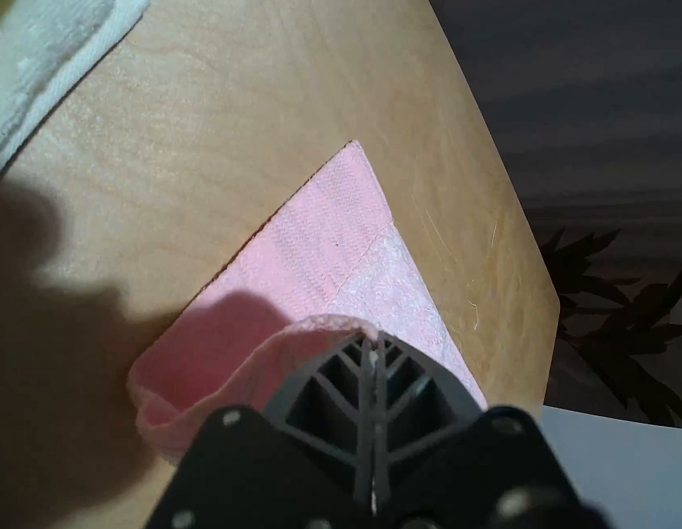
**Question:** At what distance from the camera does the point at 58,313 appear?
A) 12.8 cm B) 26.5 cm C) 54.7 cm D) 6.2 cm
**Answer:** A)

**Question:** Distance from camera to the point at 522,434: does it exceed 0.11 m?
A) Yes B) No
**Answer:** B)

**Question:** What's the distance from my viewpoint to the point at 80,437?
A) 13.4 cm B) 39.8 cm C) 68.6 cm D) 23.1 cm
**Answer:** A)

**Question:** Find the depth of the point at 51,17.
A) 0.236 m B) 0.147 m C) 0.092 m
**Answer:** C)

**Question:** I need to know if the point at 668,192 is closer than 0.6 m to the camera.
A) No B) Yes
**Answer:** A)

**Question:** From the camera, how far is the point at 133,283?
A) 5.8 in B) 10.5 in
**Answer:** A)

